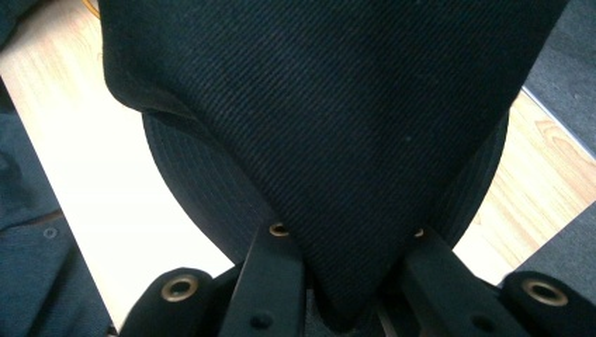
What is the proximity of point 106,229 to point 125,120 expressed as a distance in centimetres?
14.5

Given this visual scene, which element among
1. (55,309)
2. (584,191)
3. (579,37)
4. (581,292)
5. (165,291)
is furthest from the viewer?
(579,37)

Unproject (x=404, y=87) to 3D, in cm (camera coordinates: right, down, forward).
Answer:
(2.3, -1.7, 6.5)

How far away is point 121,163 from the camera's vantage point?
15.29 inches

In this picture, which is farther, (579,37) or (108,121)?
(579,37)

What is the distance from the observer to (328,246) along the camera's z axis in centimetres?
7.1

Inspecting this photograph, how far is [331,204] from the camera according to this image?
6.9cm

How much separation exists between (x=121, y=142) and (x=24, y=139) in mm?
146

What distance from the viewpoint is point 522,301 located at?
0.184ft

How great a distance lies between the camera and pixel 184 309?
0.183 feet

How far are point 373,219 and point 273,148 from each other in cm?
2.8

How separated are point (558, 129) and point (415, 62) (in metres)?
0.488

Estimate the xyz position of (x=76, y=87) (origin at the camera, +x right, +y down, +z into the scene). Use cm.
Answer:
(-30.4, -11.1, 41.8)

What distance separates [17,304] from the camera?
340 millimetres

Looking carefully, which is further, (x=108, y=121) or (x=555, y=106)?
(x=555, y=106)

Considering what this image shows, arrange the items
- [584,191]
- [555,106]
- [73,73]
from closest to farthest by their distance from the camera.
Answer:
[584,191]
[73,73]
[555,106]

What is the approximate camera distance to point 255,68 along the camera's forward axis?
2.57 inches

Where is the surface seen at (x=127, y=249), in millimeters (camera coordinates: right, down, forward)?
(-200, 95, 356)

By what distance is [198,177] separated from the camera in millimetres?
117

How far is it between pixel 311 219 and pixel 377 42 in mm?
41

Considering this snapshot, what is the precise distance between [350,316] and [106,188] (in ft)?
1.291

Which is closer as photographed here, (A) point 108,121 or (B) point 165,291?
(B) point 165,291

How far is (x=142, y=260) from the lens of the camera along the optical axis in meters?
0.353
